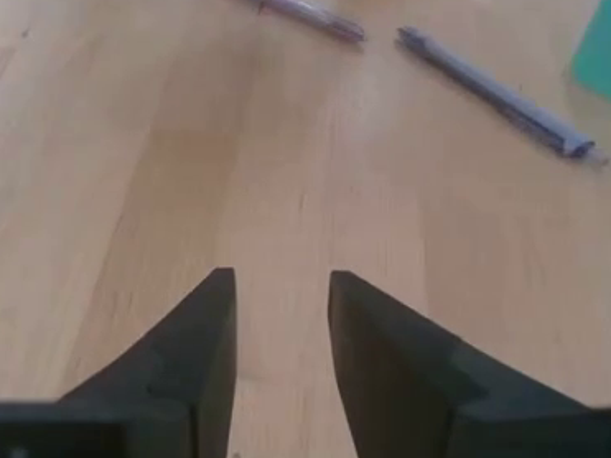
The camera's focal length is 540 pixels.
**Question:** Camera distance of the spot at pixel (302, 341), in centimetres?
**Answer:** 22.0 cm, roughly.

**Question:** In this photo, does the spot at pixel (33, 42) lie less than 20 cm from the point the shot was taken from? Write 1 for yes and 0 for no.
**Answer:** 0

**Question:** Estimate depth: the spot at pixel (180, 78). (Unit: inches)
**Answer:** I'd estimate 12.0 in.

